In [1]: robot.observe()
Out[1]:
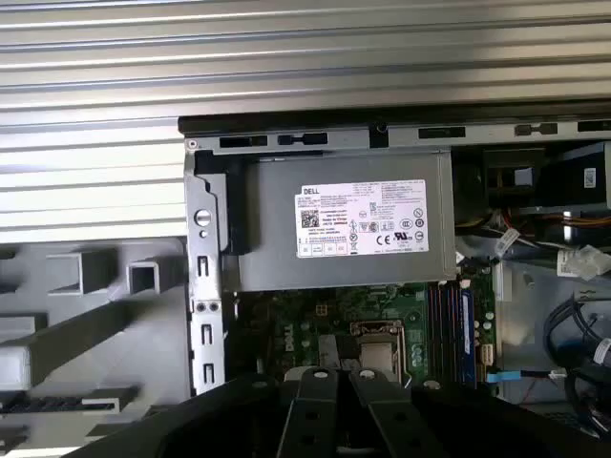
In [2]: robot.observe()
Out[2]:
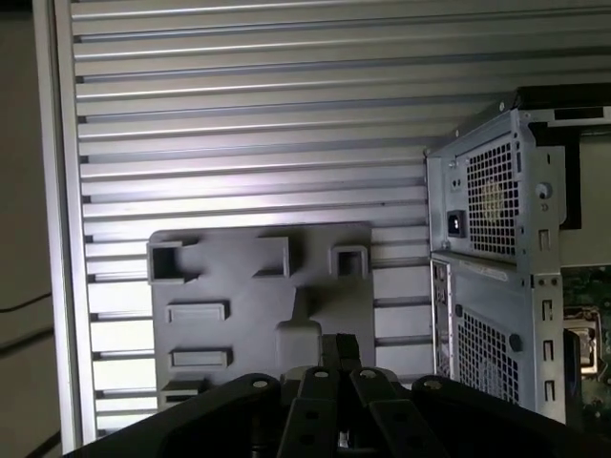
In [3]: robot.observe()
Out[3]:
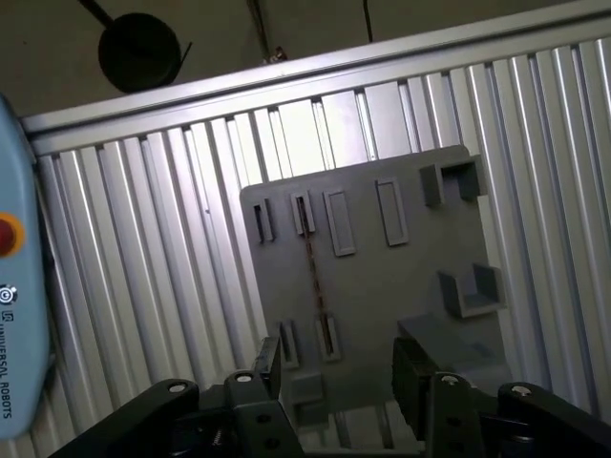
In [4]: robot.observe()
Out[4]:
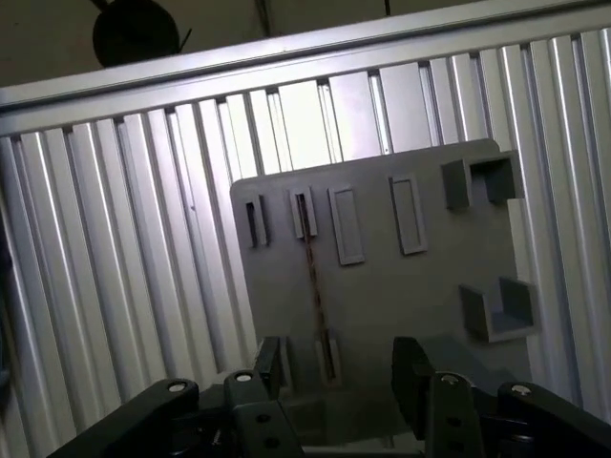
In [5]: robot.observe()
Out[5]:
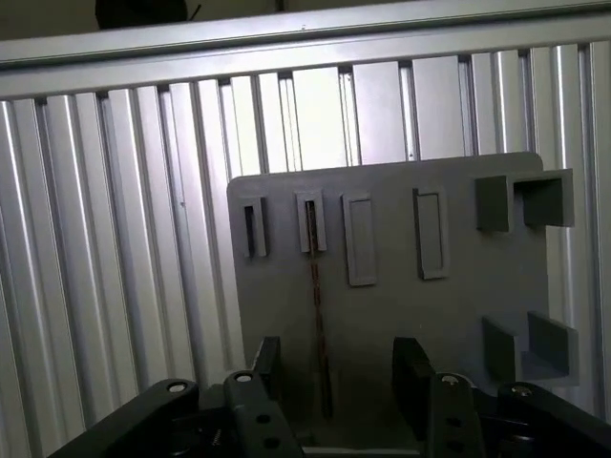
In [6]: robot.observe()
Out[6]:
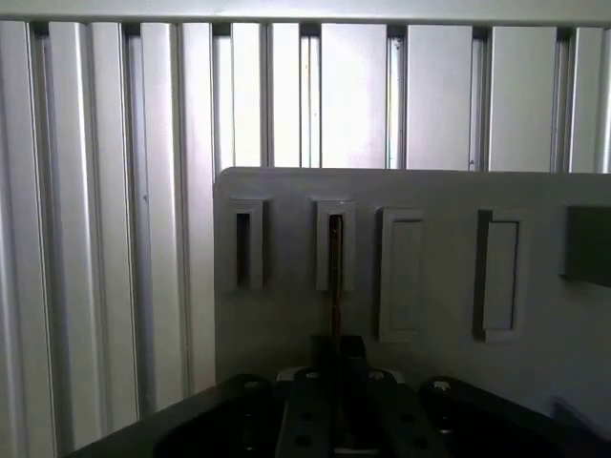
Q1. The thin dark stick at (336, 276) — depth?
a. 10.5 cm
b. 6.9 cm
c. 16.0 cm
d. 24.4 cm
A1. c. 16.0 cm

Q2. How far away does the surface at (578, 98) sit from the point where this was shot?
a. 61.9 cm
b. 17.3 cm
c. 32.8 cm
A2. b. 17.3 cm

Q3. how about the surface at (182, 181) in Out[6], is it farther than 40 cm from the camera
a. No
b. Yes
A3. a. No

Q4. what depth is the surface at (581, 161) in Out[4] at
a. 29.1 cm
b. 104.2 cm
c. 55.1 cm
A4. a. 29.1 cm

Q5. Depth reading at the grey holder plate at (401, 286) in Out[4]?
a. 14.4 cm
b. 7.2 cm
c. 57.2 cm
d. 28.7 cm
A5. d. 28.7 cm

